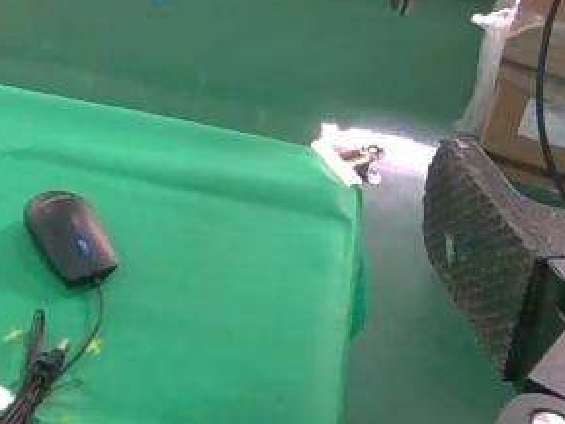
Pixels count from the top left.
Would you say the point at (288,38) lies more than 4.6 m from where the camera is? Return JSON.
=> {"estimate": false}
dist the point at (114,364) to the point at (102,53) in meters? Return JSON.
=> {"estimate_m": 2.18}
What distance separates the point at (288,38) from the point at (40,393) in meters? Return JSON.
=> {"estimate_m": 2.47}
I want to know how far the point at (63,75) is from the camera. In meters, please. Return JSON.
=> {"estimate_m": 2.55}
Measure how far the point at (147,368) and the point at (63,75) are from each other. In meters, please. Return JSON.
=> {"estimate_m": 2.06}
